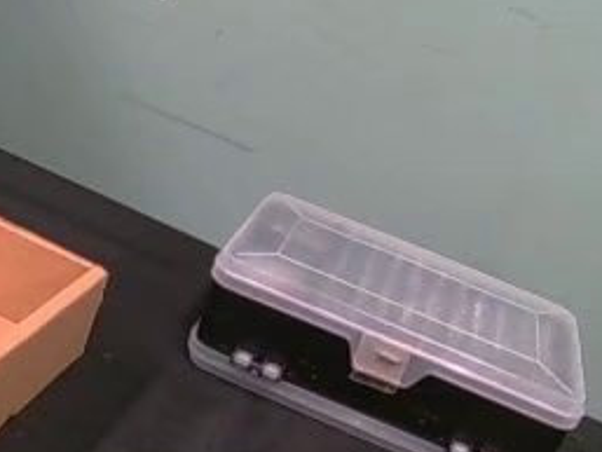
What's the z-distance of the spot at pixel (549, 289) from the camera in mm? Tell me briefly. Depth: 714 millimeters.
What's the z-distance of the spot at pixel (422, 38) from the camera in mm? Tell me briefly. Depth: 678 millimeters.
What's the z-distance of the spot at pixel (226, 99) from the camera in mm? Tell me briefly. Depth: 739 millimeters.
What's the z-distance of the spot at pixel (33, 59) from the camera in mm? Tell me briefly. Depth: 777 millimeters.
What's the z-distance of the spot at pixel (413, 378) from the camera in mm? Tell me briefly. Depth: 361 millimeters.
What's the z-distance of the spot at pixel (160, 200) from the camera in mm? Tell me briefly. Depth: 788 millimeters.
